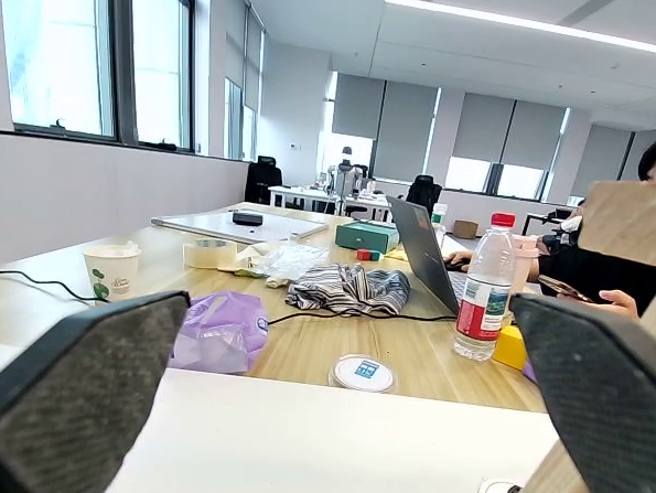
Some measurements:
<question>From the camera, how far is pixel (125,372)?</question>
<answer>6.7 cm</answer>
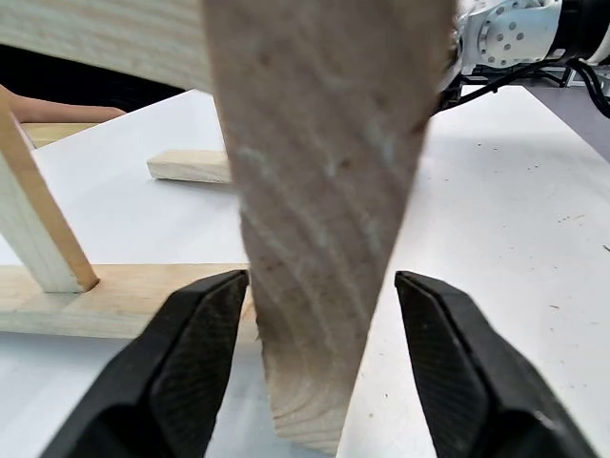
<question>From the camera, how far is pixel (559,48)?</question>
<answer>25.9 cm</answer>
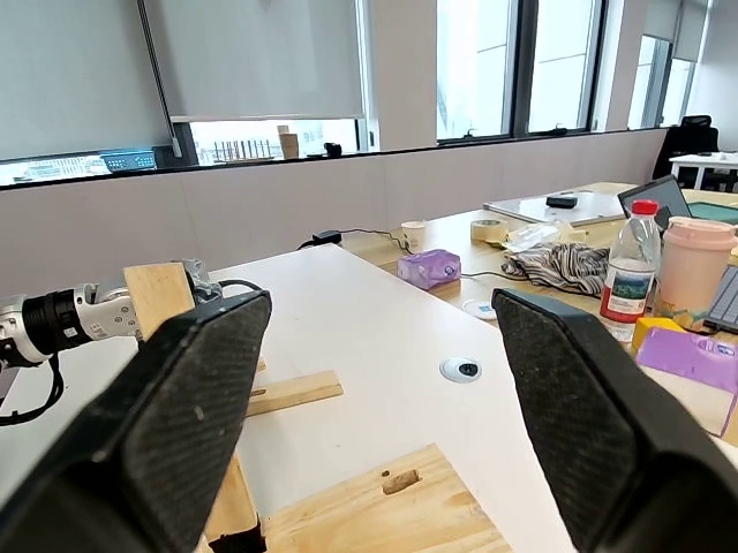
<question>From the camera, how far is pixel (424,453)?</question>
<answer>36.0 cm</answer>
